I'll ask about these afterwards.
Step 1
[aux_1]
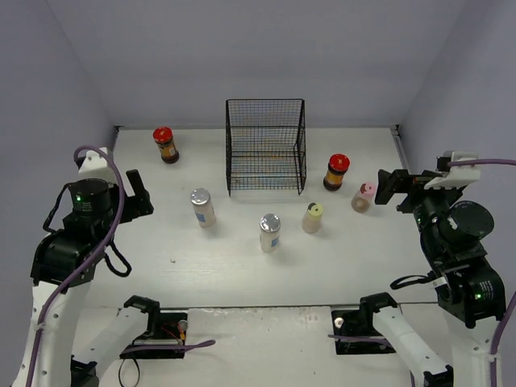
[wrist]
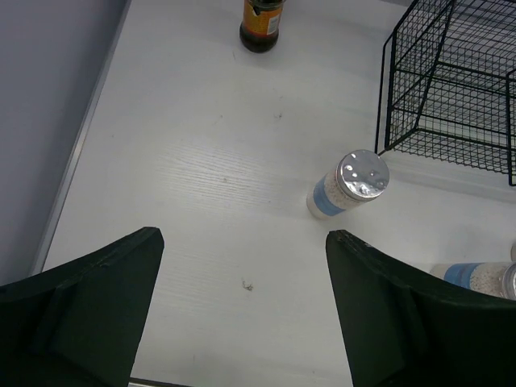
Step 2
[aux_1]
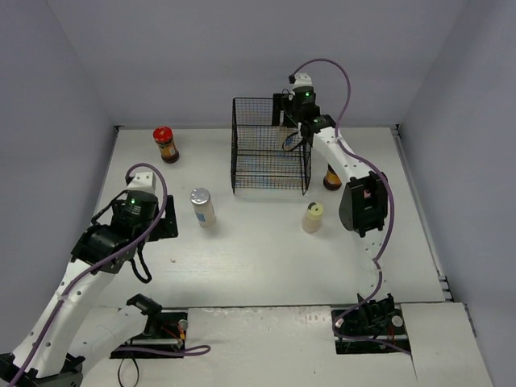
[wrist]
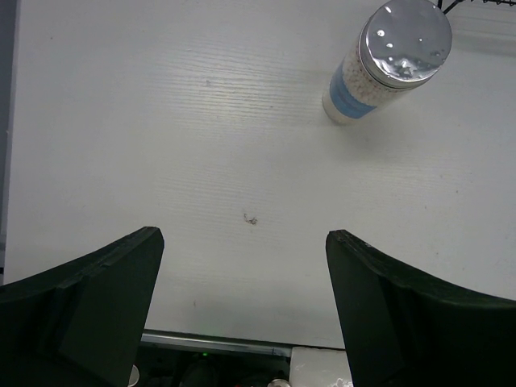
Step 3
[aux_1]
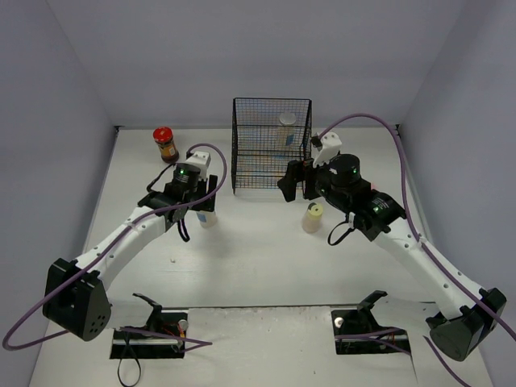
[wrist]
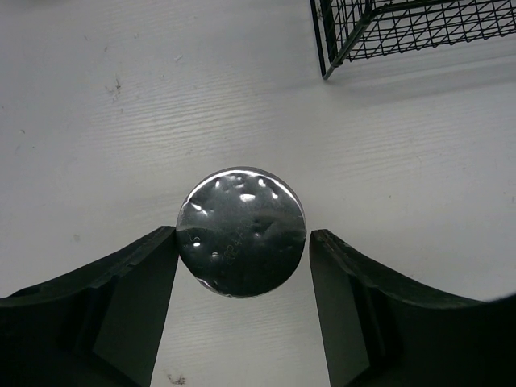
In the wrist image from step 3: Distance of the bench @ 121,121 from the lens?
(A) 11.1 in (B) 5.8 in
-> A
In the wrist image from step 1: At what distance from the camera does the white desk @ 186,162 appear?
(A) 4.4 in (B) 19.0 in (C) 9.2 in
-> B
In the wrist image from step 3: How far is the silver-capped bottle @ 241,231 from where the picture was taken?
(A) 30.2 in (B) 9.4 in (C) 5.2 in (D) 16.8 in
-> C
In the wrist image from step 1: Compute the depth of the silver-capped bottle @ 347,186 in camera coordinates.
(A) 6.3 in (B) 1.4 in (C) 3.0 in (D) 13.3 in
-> D
